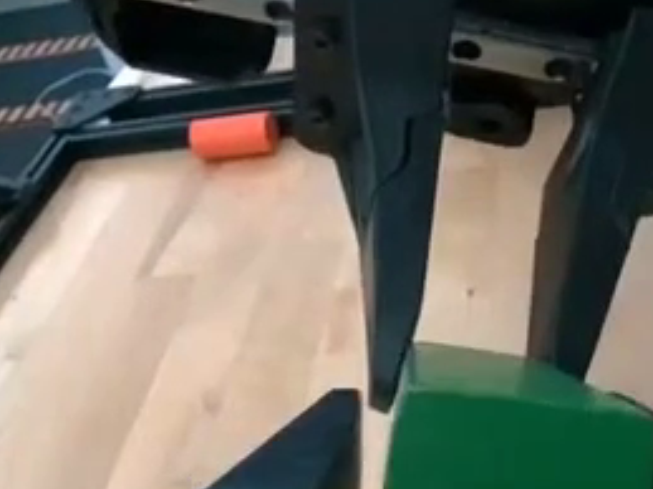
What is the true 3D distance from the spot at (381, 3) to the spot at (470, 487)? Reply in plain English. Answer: Approximately 9.8 cm.
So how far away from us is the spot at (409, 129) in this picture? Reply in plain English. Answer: About 14.8 cm from the camera.
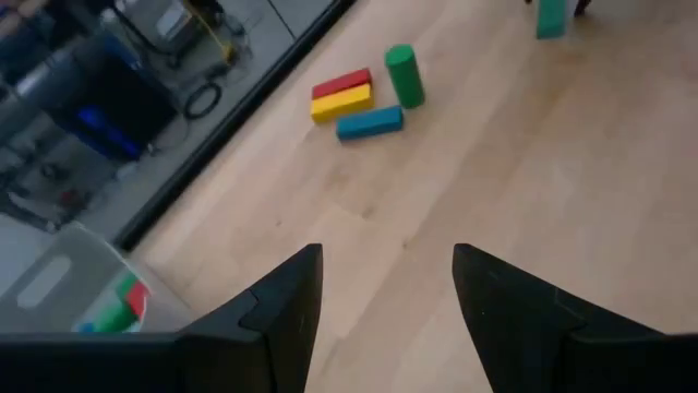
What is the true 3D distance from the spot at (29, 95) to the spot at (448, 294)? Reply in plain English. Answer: Approximately 271.7 cm.
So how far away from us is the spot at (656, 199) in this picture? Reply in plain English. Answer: About 24.9 cm from the camera.
